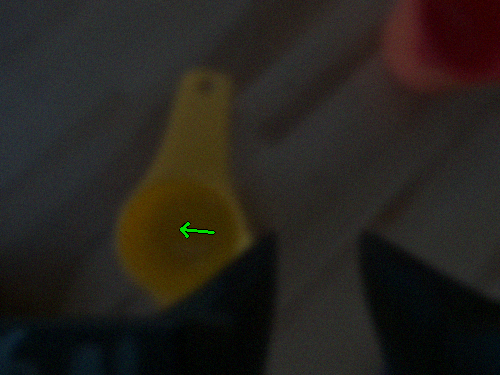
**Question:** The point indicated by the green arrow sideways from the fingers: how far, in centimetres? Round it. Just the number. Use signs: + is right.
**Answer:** -8

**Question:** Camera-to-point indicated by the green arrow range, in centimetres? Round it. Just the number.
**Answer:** 22

